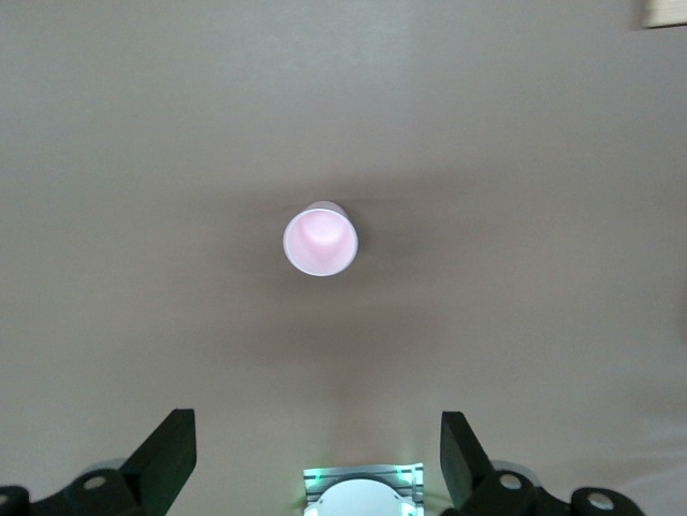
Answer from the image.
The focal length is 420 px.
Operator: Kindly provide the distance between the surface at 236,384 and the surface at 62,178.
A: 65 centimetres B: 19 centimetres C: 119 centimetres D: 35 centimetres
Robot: D
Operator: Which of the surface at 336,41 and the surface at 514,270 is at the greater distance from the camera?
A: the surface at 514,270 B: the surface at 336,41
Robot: A
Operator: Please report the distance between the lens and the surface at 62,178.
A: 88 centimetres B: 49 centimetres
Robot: B
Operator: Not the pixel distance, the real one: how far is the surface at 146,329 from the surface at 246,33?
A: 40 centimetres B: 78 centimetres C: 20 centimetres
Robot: A
